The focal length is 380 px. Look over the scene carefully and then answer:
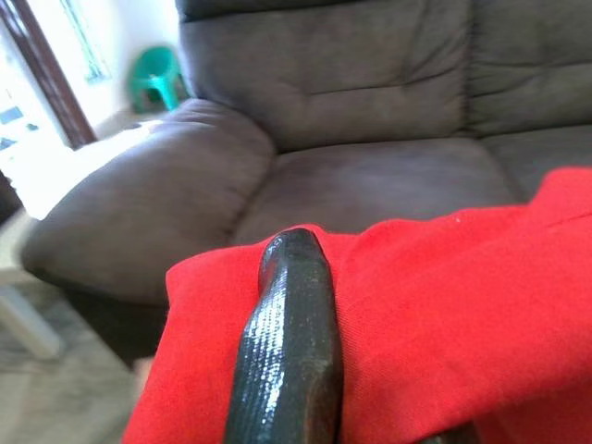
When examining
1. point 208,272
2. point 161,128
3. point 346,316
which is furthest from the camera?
point 161,128

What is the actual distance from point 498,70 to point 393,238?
3.022ft

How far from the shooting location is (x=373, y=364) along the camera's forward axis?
0.189 ft

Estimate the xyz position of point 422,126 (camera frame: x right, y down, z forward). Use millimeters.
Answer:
(284, -216, 862)

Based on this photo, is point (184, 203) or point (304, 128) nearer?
point (184, 203)

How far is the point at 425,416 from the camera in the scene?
0.053 metres

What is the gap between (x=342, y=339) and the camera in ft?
0.202

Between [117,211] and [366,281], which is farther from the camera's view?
[117,211]

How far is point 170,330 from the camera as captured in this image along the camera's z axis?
8.2 centimetres

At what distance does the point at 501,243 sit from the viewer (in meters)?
0.067

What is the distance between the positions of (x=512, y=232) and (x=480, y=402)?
0.105 feet

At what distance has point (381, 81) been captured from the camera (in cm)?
84.8

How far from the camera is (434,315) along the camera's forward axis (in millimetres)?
60

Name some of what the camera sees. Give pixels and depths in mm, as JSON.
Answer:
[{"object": "red cloth", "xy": [445, 314], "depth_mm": 60}]

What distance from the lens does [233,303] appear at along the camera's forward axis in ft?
0.280

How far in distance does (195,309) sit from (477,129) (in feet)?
3.057

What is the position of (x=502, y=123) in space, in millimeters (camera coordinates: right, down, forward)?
(466, -221, 854)

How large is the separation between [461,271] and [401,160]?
0.740m
